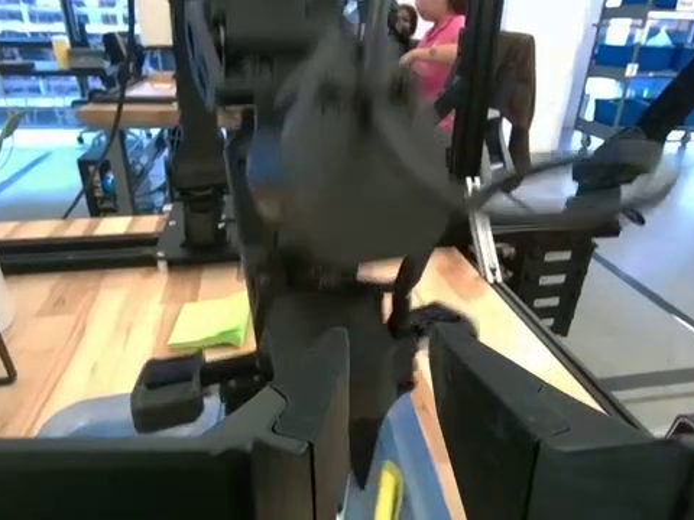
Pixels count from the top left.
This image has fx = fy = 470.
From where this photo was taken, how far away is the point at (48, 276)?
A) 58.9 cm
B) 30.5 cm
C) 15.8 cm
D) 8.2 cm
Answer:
A
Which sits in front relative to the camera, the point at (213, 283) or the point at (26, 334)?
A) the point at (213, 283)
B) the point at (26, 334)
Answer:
B
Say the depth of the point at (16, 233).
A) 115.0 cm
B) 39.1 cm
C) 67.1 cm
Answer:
C
